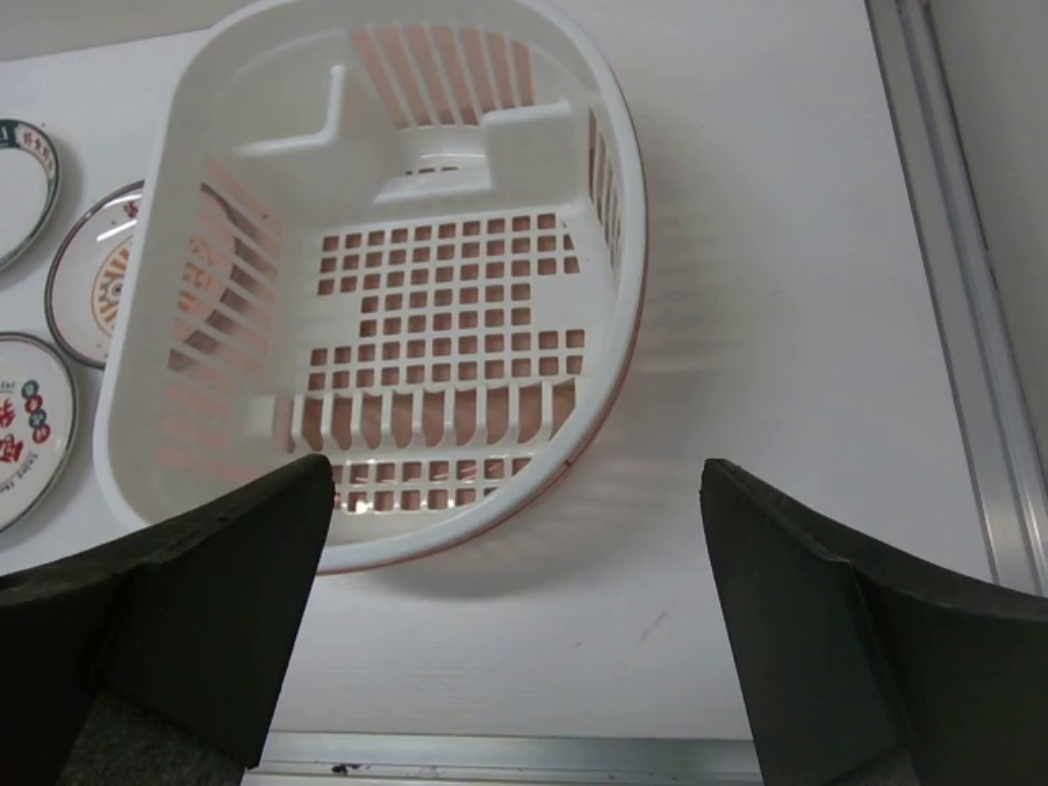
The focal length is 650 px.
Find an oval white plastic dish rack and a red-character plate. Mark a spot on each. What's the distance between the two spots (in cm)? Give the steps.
Oval white plastic dish rack: at (387, 266), depth ≈ 55.6 cm
Red-character plate: at (38, 392), depth ≈ 58.7 cm
Gap in the image plane ≈ 34.9 cm
Depth gap = 58.7 − 55.6 = 3.1 cm
Total distance = √(gap in the image plane² + depth gap²) = √(34.9² + 3.1²) = 35.0 cm
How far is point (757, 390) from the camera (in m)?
0.485
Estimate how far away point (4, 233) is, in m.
0.655
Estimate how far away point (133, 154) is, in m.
0.659
